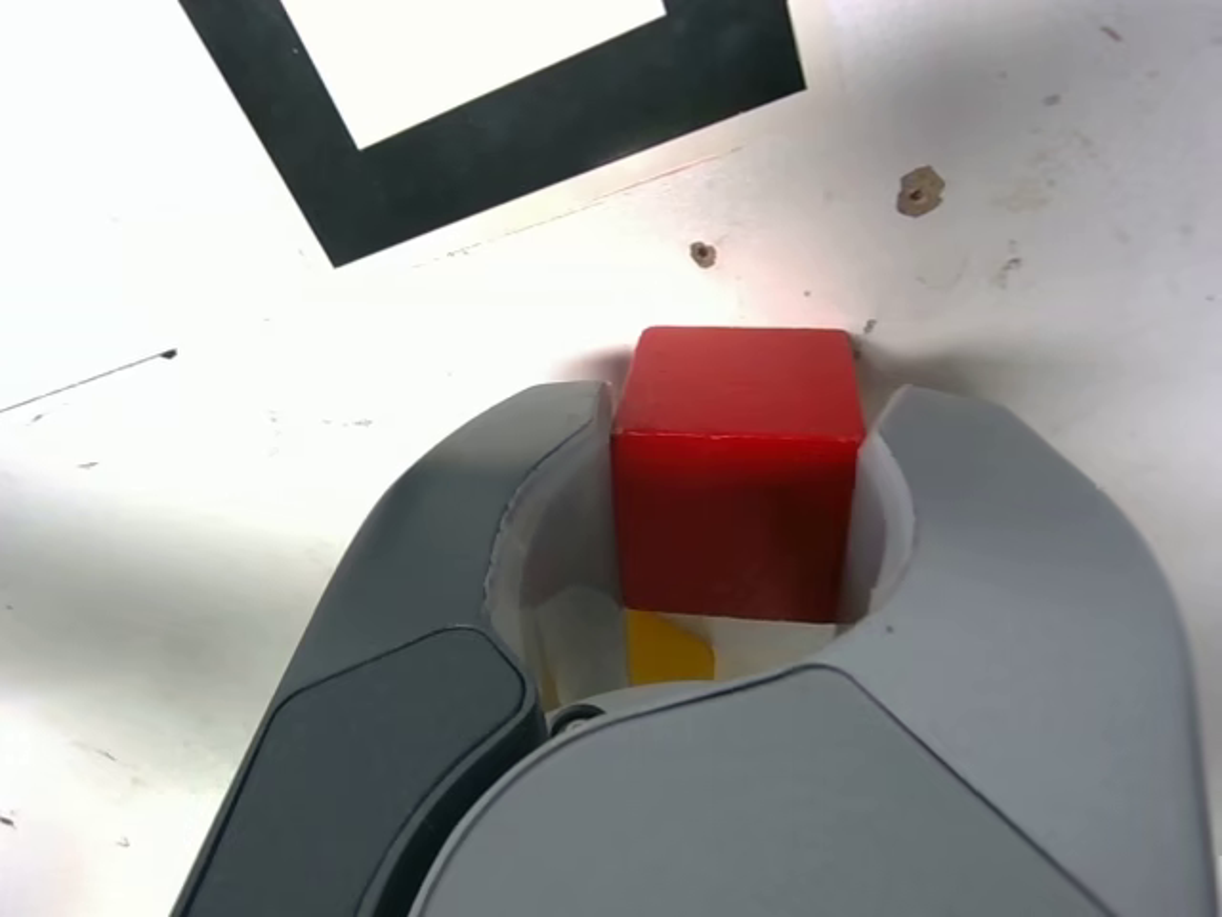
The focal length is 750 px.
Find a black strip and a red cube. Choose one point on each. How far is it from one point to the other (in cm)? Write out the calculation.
Black strip: at (718, 58), depth ≈ 12.1 cm
Red cube: at (739, 430), depth ≈ 11.5 cm
Difference in the image plane ≈ 6.1 cm
Depth difference = 12.1 - 11.5 = 0.6 cm
Distance = √(difference in the image plane² + depth difference²) = √(6.1² + 0.6²) = 6.1 cm
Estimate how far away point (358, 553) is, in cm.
8.7
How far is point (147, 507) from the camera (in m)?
0.206
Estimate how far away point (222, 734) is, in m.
0.268
